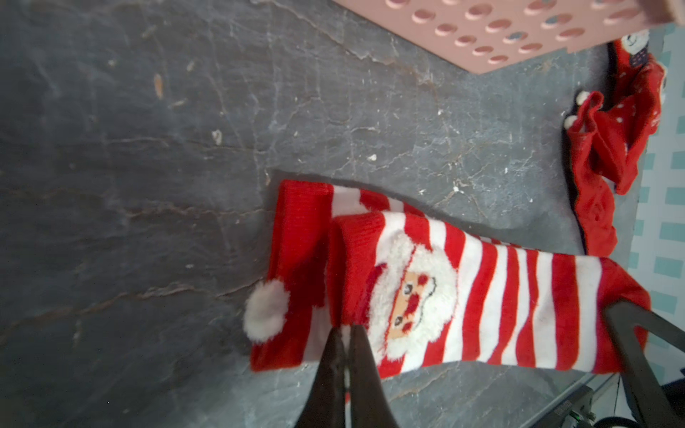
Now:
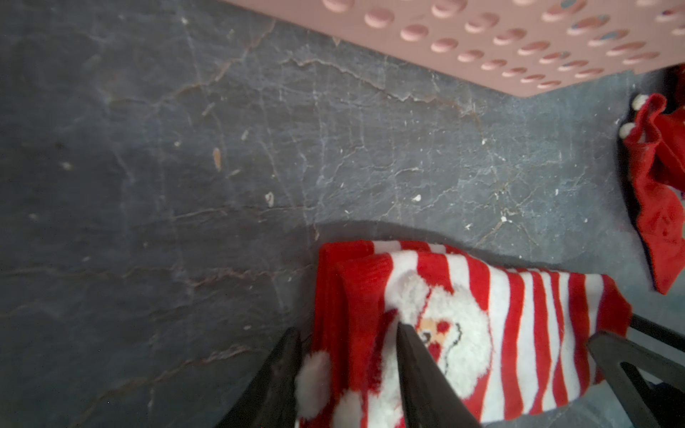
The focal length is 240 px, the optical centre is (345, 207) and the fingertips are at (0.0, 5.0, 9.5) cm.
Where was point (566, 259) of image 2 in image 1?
[511, 234]
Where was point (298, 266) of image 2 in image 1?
[246, 209]
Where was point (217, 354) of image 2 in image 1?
[154, 290]
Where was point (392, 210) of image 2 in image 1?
[347, 166]
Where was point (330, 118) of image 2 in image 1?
[284, 63]
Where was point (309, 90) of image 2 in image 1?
[262, 31]
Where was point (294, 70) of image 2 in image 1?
[247, 7]
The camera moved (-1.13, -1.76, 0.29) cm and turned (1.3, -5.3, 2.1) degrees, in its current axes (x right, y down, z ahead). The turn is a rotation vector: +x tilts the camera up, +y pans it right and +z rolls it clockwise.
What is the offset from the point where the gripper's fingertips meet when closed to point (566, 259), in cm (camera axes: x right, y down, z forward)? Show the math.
Match in image 1: (511, 234)
Lens distortion: small
With the camera's turn undone = (511, 234) rotated by (-1.3, 5.3, -2.1) degrees = (548, 235)
Shift in y = 235 - 259 = -24 px
Pixels from centre = 235 - 207 = 28 px
Depth = (focal length * move down - pixels from centre * move ahead) / shift = (240 * (-1.76) - 28 * 0.29) / (-24) = (-422.4 - 8.12) / (-24) = -430.52 / (-24) = 17.9 cm
Right of the camera: about 16.5 cm
Down from the camera: about 3.7 cm
Offset = (right, down, depth) - fingertips = (16.5, 3.7, 17.9) - (0.0, 5.0, 9.5) = (16.5, -1.3, 8.4) cm
Between the fingers? no
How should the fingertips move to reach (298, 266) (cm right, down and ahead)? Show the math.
Match in image 1: (246, 209)
Lens distortion: small, but non-square pixels can throw off triangulation
Depth: about 9.6 cm
Right of the camera: about -1.9 cm
Down from the camera: about 2.2 cm
Offset = (right, down, depth) - fingertips = (-1.9, 2.2, 9.6) - (0.0, 5.0, 9.5) = (-1.9, -2.8, 0.1) cm
Between the fingers? no
